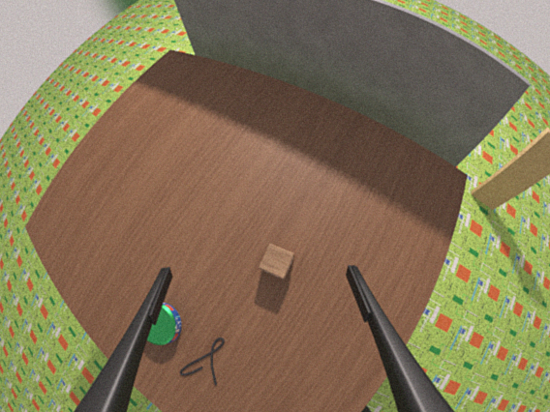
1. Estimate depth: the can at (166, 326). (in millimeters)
Maybe 388 mm.
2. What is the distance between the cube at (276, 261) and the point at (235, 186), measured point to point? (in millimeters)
I get 190 mm.
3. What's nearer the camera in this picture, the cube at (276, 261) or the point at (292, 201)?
The cube at (276, 261), it seems.
